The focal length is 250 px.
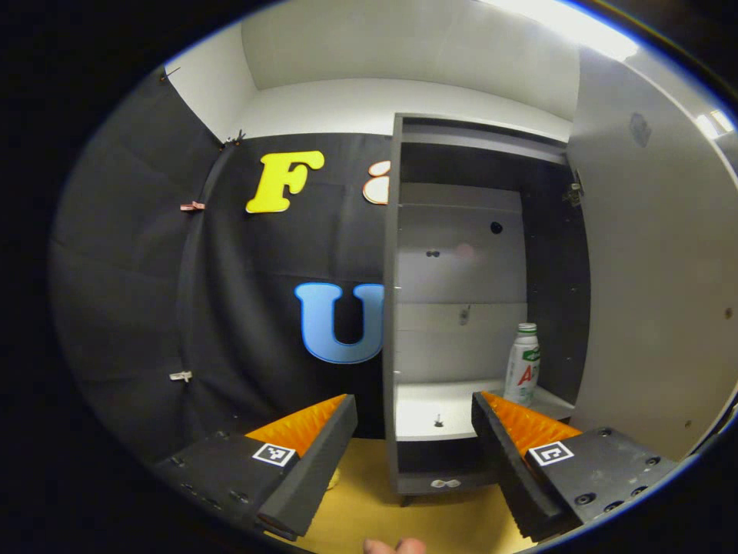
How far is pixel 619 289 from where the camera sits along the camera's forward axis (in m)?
0.22

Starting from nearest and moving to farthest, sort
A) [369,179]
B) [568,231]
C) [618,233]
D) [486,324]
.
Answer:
[618,233] → [568,231] → [486,324] → [369,179]

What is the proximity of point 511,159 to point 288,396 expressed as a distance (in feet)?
3.33

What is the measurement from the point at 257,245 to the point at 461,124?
2.483 ft

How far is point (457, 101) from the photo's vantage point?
0.95 meters

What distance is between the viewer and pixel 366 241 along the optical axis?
2.694ft

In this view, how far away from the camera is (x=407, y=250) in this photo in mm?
620

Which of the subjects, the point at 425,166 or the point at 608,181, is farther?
the point at 425,166

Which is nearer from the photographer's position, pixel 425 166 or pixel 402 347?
pixel 425 166

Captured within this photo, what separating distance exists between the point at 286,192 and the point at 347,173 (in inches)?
9.85

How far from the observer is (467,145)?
0.37 metres

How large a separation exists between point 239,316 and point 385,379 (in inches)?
26.66

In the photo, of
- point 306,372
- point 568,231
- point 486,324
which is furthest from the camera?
point 306,372

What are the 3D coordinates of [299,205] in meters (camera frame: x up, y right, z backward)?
(0.295, -0.263, -0.845)

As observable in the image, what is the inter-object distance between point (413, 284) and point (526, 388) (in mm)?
388

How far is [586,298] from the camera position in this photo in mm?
310

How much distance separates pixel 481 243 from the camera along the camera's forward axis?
0.59 m

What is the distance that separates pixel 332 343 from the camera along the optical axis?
767 millimetres

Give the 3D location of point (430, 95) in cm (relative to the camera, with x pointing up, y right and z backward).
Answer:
(112.6, 26.7, -96.1)

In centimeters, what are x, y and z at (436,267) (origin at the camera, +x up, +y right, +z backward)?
(2.8, 17.0, -60.4)

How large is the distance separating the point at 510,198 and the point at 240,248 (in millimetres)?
920

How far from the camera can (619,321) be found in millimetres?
211

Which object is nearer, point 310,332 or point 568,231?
point 568,231
